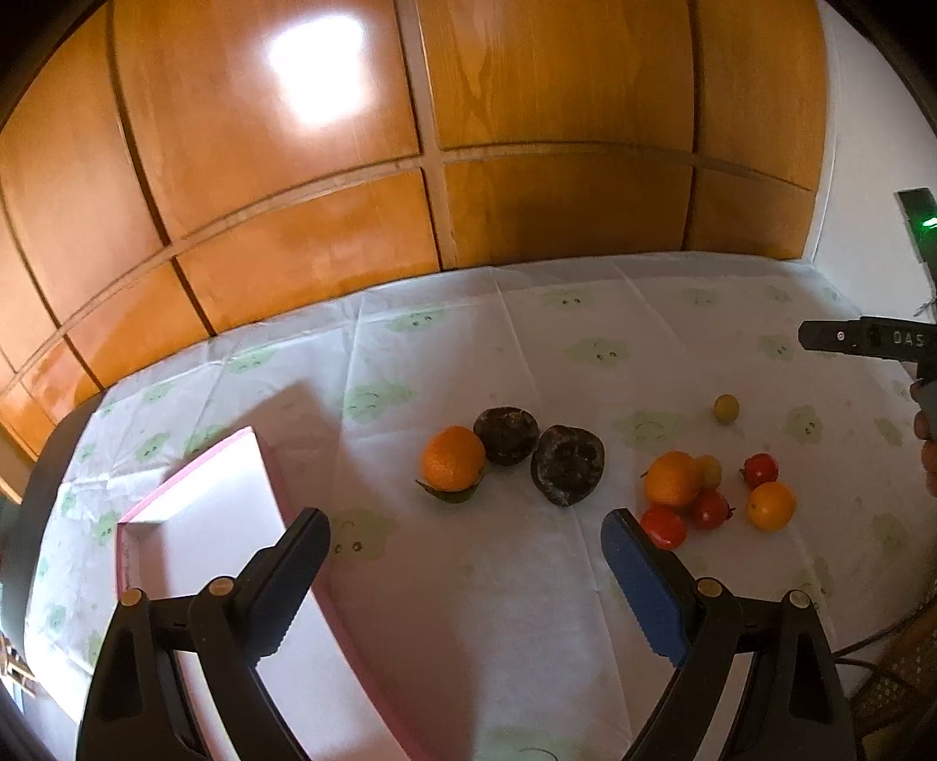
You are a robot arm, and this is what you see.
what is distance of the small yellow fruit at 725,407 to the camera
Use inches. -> ~9.5 in.
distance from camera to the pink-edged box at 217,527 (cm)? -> ~22.4 cm.
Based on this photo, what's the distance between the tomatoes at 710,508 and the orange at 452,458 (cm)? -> ~16.9 cm.
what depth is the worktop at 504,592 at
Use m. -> ~0.185 m.
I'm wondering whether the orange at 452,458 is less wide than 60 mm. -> Yes.
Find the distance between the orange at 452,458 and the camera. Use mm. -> ~212 mm.
